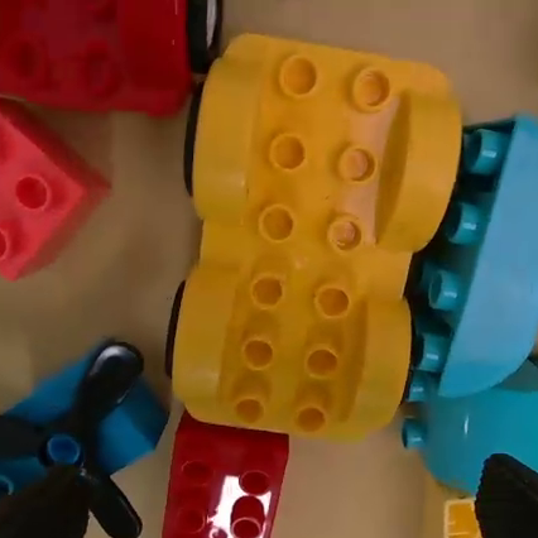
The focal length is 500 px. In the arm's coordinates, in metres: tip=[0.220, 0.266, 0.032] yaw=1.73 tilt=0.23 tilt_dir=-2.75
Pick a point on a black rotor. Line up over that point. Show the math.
Black rotor: at (95, 404)
Where the gripper would land: (289, 414)
Offset right in the picture ≈ -0.054 m
Offset up in the picture ≈ 0.000 m
Picture right, in the arm's axes = (cos(yaw), sin(yaw)) = (cos(1.73), sin(1.73)) = (-0.159, 0.987)
Picture up, in the arm's axes = (-sin(yaw), cos(yaw)) = (-0.987, -0.159)
Move = offset right × picture right + offset up × picture up = -0.054 × (-0.159, 0.987) + 0.000 × (-0.987, -0.159) = (0.009, -0.053) m
Goal = tip + move = (0.220, 0.266) + (0.009, -0.053) = (0.229, 0.213) m
Distance to move = √(0.009² + (-0.053)²) = 0.054 m
Lined up before the move (within 0.02 m)? 0.054 ≥ 0.02, so no
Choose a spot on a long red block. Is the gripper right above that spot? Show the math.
Long red block: at (220, 518)
Where the gripper would land: (289, 414)
Offset right in the picture ≈ -0.021 m
Offset up in the picture ≈ -0.038 m
Picture right, in the arm's axes = (cos(yaw), sin(yaw)) = (cos(1.73), sin(1.73)) = (-0.159, 0.987)
Picture up, in the arm's axes = (-sin(yaw), cos(yaw)) = (-0.987, -0.159)
Move = offset right × picture right + offset up × picture up = -0.021 × (-0.159, 0.987) + (-0.038) × (-0.987, -0.159) = (0.041, -0.015) m
Goal = tip + move = (0.220, 0.266) + (0.041, -0.015) = (0.261, 0.251) m
Distance to move = √(0.041² + (-0.015)²) = 0.044 m
Lined up (within 0.02 m)? 0.044 ≥ 0.02, so no
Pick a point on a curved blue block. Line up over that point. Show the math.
Curved blue block: at (515, 259)
Where the gripper would land: (289, 414)
Offset right in the picture ≈ 0.052 m
Offset up in the picture ≈ 0.040 m
Picture right, in the arm's axes = (cos(yaw), sin(yaw)) = (cos(1.73), sin(1.73)) = (-0.159, 0.987)
Picture up, in the arm's axes = (-sin(yaw), cos(yaw)) = (-0.987, -0.159)
Move = offset right × picture right + offset up × picture up = 0.052 × (-0.159, 0.987) + 0.040 × (-0.987, -0.159) = (-0.048, 0.045) m
Goal = tip + move = (0.220, 0.266) + (-0.048, 0.045) = (0.172, 0.311) m
Distance to move = √((-0.048)² + 0.045²) = 0.066 m
Lined up before the move (within 0.02 m)? 0.066 ≥ 0.02, so no
